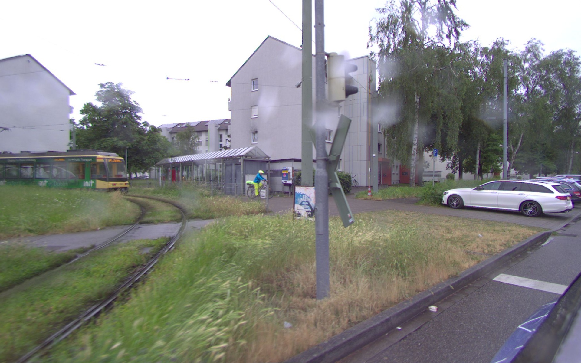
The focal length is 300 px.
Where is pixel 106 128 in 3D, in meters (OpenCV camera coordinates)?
(-22.18, -5.84, 37.04)

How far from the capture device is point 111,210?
10290 millimetres

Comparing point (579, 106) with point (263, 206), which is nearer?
point (263, 206)

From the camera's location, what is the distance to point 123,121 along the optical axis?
38.2 metres

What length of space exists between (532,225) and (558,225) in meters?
1.33

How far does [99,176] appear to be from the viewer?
22.5 metres

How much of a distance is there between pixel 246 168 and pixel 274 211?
452 inches

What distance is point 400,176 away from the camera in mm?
47495

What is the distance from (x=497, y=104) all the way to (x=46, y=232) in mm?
33513

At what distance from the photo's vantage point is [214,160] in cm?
2723

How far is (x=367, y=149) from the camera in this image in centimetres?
2999

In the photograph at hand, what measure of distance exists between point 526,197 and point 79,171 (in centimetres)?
2943

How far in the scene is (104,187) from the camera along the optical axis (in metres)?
22.3

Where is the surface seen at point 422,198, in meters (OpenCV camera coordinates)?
(7.32, 1.07, 16.14)

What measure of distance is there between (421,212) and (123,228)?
1090cm

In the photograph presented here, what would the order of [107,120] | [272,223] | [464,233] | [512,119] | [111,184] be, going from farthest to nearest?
[107,120]
[512,119]
[111,184]
[464,233]
[272,223]

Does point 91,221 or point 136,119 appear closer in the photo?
point 91,221

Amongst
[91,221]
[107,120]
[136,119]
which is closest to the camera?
[91,221]

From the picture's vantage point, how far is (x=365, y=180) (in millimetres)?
30146

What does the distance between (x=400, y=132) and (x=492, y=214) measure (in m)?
9.49

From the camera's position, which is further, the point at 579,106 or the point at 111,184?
the point at 579,106

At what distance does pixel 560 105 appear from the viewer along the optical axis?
33.8 m

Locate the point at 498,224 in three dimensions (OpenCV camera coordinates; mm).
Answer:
(6705, 1404, 9513)
